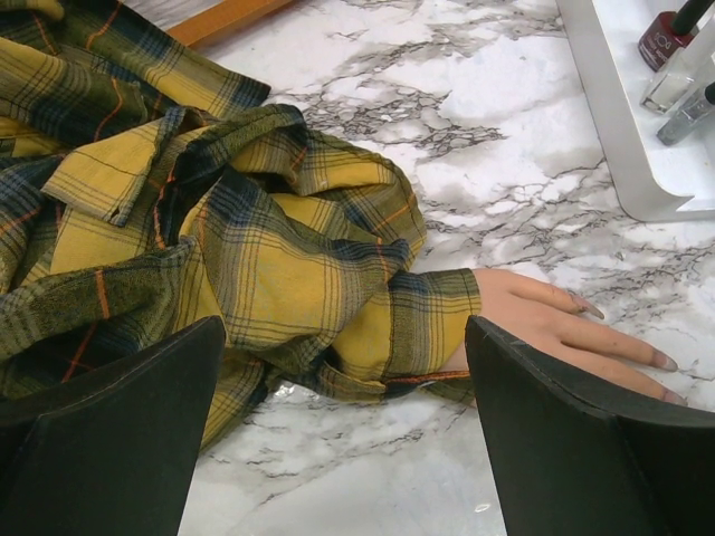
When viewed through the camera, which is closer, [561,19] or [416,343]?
[416,343]

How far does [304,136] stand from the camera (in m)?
0.26

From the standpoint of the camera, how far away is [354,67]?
0.35 meters

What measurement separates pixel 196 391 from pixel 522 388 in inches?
3.51

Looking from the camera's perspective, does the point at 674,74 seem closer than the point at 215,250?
No

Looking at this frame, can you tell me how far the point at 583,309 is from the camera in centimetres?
27.0

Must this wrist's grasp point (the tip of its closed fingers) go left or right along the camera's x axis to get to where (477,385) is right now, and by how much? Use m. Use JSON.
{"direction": "right", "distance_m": 0.043}

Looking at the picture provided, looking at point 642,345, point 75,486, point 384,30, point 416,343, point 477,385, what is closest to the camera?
point 75,486

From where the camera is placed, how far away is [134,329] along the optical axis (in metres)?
0.18

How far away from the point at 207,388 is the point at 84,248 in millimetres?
112

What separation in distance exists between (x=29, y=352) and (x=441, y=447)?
8.43 inches

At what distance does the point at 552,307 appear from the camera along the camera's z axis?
0.849ft

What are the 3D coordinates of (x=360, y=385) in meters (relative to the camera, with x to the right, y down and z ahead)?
(0.000, 0.056, 0.218)

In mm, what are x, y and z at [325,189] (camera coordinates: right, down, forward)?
(-23, -55, 286)

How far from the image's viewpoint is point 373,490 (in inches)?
9.67

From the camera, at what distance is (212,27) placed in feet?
1.08

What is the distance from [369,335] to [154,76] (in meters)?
0.24

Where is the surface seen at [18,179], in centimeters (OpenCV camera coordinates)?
(-16.4, -4.5, 20.7)

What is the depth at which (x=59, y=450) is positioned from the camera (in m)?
0.07

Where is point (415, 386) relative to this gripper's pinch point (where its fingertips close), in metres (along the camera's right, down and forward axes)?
(0.035, 0.041, 0.082)

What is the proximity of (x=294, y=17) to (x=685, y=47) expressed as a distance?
0.30 m

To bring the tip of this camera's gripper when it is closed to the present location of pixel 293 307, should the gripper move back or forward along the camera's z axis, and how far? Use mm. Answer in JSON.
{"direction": "forward", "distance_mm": 55}

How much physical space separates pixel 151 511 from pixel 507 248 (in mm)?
258

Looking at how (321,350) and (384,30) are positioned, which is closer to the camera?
(321,350)

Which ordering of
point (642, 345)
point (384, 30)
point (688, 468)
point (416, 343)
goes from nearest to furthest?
point (688, 468) < point (416, 343) < point (642, 345) < point (384, 30)

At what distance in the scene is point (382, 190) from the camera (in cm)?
30.2

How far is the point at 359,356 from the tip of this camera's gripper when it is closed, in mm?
78
